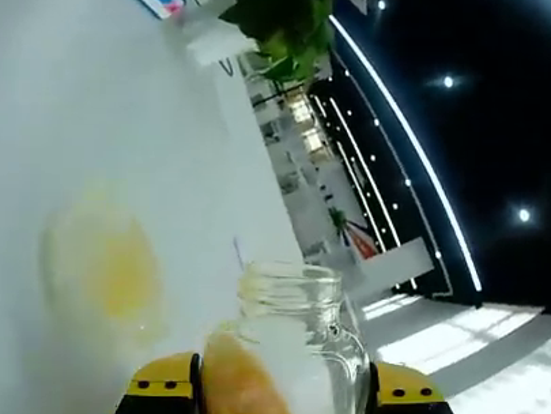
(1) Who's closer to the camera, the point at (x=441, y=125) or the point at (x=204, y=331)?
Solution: the point at (x=204, y=331)
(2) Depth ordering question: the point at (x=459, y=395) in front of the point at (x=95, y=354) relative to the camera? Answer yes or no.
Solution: no
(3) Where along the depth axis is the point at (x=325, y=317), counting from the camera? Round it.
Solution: 0.1 metres
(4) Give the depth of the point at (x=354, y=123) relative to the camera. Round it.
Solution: 5.2 metres
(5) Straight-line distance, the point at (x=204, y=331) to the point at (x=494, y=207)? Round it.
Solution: 3.6 metres
